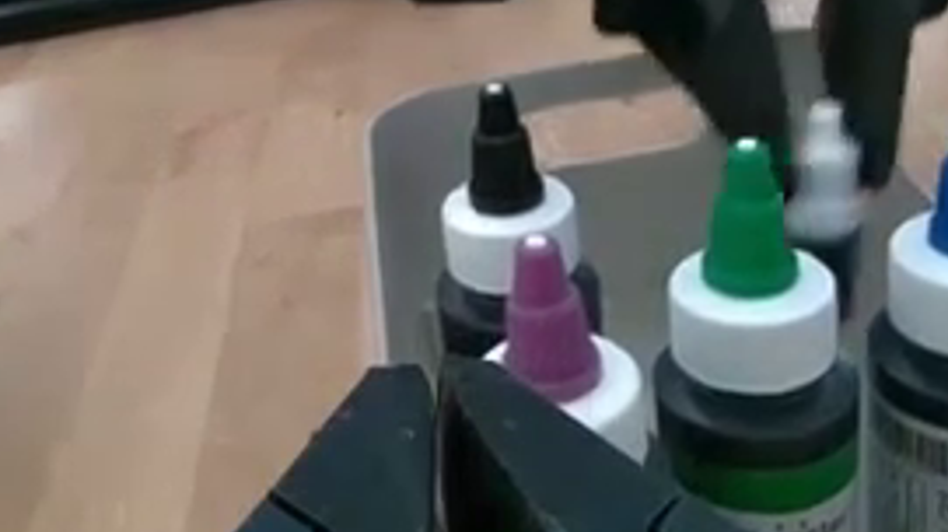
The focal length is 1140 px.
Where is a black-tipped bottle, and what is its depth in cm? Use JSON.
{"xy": [512, 201], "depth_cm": 22.8}
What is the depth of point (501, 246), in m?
0.224
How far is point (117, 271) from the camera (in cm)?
44.3
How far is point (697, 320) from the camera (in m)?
0.192
